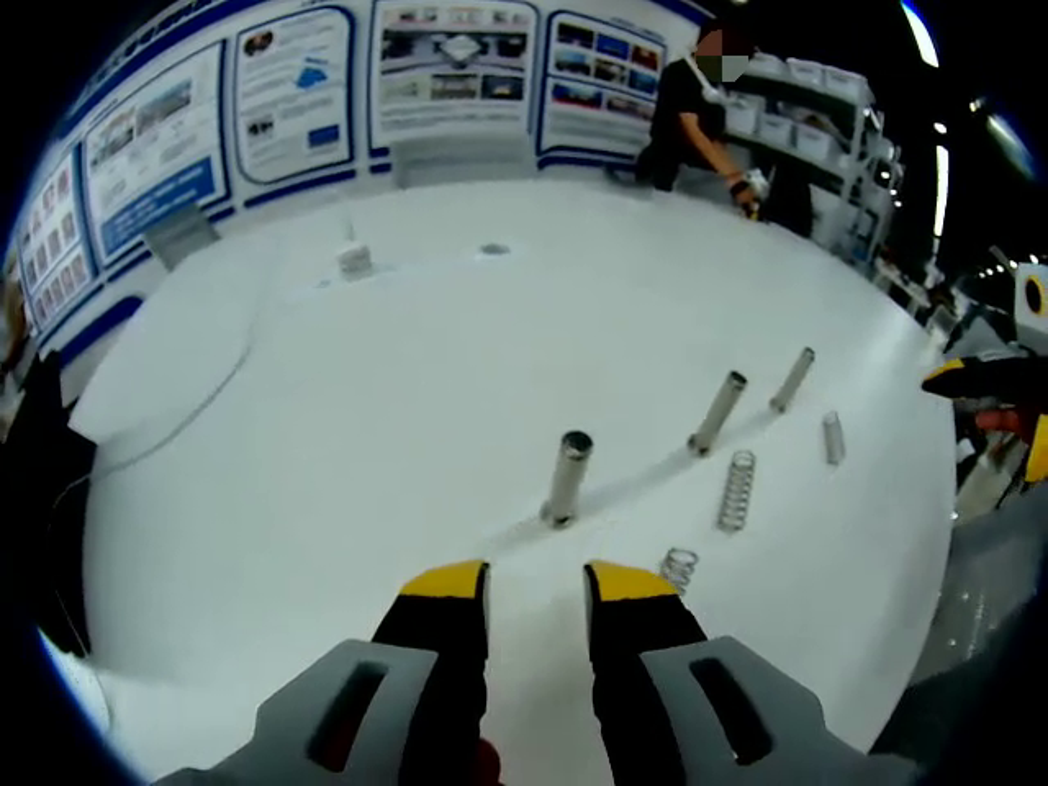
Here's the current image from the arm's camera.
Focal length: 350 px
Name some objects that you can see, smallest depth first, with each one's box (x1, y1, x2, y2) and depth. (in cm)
- metal coil spring: [660, 549, 699, 594], 14.4 cm
- metal cylindrical pin: [540, 431, 593, 527], 14.9 cm
- metal cylindrical pin: [688, 370, 747, 455], 15.8 cm
- metal coil spring: [717, 450, 757, 532], 16.8 cm
- metal cylindrical pin: [770, 347, 815, 414], 20.0 cm
- small white device: [336, 241, 372, 280], 31.3 cm

